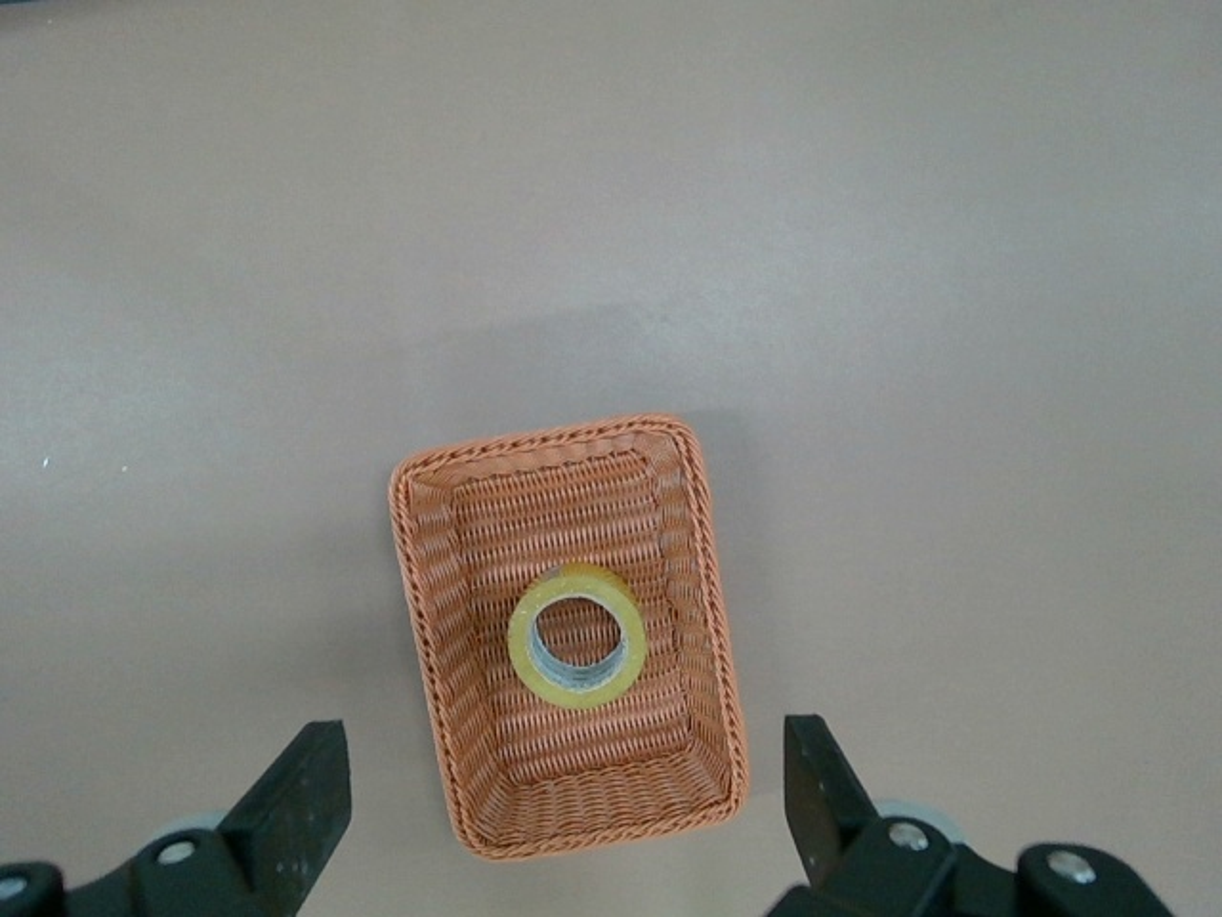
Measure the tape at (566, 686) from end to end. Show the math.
Actual size ≈ 11.6 cm
Endpoints: (552, 568), (598, 706)
Size in the image = √((598 - 552)² + (706 - 568)²) = 145 px
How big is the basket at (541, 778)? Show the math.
Actual size ≈ 33.7 cm
Endpoints: (538, 432), (608, 843)
Size in the image = √((608 - 538)² + (843 - 432)²) = 417 px
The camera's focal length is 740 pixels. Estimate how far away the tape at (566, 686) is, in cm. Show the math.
Distance from the camera = focal length · actual size / size in the image = 740 · 11.6 / 145 = 59.2 cm
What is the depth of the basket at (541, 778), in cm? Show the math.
Distance from the camera = focal length · actual size / size in the image = 740 · 33.7 / 417 = 59.8 cm
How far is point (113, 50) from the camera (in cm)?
59.5
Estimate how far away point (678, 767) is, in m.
0.642
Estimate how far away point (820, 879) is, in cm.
10.9
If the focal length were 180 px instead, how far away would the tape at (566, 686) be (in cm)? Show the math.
Distance from the camera = focal length · actual size / size in the image = 180 · 11.6 / 145 = 14.4 cm
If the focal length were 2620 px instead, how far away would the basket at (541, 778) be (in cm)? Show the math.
Distance from the camera = focal length · actual size / size in the image = 2620 · 33.7 / 417 = 211.7 cm
